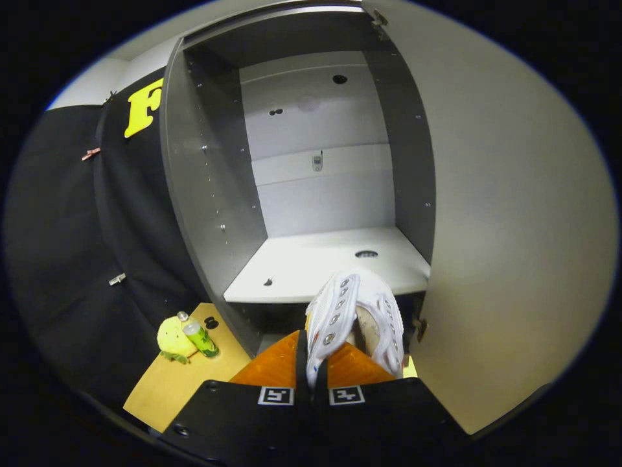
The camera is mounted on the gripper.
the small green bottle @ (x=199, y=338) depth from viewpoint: 431 mm
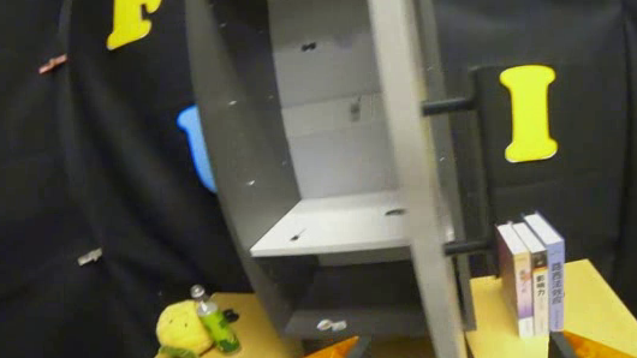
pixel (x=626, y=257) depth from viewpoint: 1008 mm
